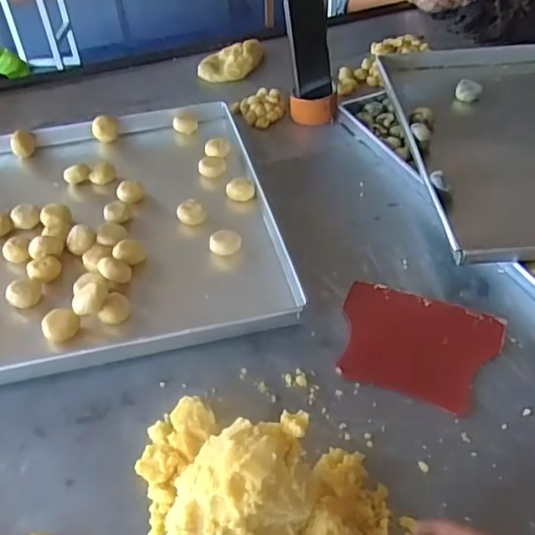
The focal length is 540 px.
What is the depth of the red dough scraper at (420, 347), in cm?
59.5
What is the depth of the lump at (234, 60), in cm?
105.2
